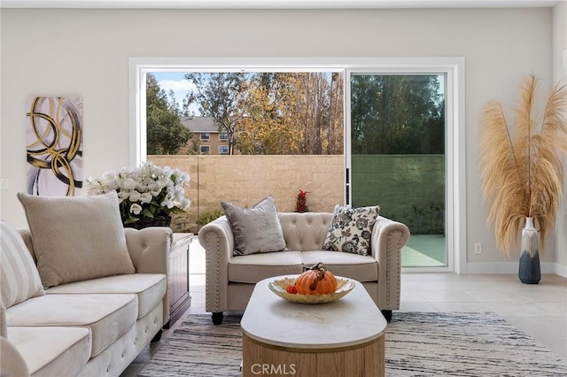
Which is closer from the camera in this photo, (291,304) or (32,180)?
(291,304)

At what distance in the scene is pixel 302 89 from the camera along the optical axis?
9.01 meters

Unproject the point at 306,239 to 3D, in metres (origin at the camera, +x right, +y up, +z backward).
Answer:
(0.20, -0.44, -4.03)

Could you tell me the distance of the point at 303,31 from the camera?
5070 millimetres

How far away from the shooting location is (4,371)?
3.38 ft

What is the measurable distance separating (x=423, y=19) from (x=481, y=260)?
107 inches

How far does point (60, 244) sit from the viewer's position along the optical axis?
257 cm

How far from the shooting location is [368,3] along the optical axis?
4941 mm

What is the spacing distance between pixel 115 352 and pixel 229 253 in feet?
4.64

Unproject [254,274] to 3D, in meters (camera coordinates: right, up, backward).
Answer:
(-0.21, -0.62, -3.37)

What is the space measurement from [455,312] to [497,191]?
1.96 m

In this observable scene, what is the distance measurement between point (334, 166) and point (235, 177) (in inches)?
73.6

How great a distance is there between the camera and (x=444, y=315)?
11.7 feet

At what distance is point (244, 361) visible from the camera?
74.0 inches

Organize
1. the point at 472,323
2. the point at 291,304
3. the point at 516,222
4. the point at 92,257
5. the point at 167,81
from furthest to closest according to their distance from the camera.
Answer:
the point at 167,81 > the point at 516,222 > the point at 472,323 > the point at 92,257 > the point at 291,304

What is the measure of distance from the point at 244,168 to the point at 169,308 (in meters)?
5.71

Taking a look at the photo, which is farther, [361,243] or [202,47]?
[202,47]

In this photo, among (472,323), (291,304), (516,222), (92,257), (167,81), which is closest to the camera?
(291,304)

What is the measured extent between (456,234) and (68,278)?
4012 mm

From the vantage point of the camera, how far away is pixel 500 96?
16.7 feet

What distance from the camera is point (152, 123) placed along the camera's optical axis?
28.9ft

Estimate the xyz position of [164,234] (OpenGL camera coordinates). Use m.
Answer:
(-0.76, -0.30, -2.99)

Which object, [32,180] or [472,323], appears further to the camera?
[32,180]
